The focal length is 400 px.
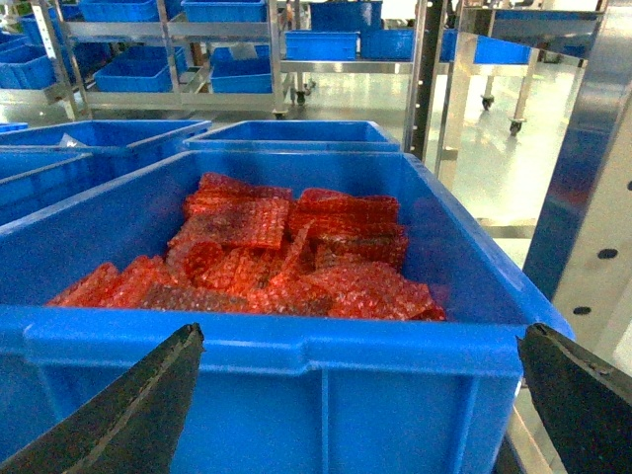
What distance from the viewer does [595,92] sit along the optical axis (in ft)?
0.78

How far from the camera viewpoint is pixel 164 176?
0.51 metres

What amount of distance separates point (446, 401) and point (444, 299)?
0.15 m

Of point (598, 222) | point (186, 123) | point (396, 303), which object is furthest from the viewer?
point (186, 123)

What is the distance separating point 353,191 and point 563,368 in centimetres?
54.2

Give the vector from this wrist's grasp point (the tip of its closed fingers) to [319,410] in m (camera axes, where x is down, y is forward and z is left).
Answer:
(0.054, 0.084, 0.010)

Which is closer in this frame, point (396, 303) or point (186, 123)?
point (396, 303)

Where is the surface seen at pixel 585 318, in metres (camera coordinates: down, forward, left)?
(0.054, 0.291, -0.194)

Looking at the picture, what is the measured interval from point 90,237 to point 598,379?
0.39m

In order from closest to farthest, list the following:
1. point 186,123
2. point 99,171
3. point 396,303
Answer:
1. point 396,303
2. point 99,171
3. point 186,123

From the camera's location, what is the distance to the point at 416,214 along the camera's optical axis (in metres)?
0.46

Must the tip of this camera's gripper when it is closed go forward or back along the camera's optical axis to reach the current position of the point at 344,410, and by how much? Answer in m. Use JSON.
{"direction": "forward", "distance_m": 0.084}

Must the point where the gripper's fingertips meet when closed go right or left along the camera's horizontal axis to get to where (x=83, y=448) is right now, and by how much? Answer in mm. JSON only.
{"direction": "left", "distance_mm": 45}

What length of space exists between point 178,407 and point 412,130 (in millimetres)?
862

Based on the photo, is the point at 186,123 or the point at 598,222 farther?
the point at 186,123

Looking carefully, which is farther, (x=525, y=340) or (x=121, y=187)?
(x=121, y=187)

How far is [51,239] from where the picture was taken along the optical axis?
1.029 feet

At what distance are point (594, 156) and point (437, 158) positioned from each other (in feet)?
2.23

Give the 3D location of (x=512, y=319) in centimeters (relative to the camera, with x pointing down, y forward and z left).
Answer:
(3.8, 20.2, -9.7)

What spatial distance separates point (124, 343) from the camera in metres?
0.16

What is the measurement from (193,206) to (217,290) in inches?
8.79

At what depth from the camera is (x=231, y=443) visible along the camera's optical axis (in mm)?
202

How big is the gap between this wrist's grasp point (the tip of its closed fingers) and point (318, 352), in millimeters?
67

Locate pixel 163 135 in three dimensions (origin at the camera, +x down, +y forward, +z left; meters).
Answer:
(-0.217, 0.775, 0.312)

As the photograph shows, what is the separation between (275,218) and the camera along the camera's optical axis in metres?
0.50

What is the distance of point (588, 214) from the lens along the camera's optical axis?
0.25 metres

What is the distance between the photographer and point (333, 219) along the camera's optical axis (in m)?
0.51
